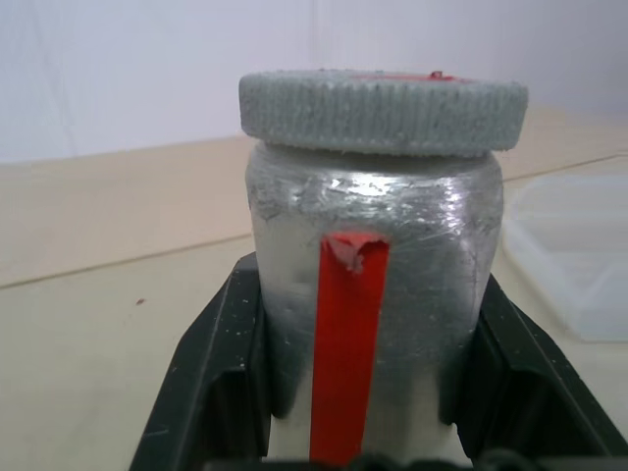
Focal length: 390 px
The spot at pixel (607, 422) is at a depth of 2.2 inches.
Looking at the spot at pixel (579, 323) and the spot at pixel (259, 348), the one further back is the spot at pixel (579, 323).
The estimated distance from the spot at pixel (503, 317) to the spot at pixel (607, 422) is 0.8 inches.
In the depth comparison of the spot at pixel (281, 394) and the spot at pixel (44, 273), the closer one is the spot at pixel (281, 394).
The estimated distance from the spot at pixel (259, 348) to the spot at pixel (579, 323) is 6.1 inches.
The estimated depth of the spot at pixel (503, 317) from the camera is 2.7 inches.
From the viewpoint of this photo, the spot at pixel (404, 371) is 2.4 inches away.
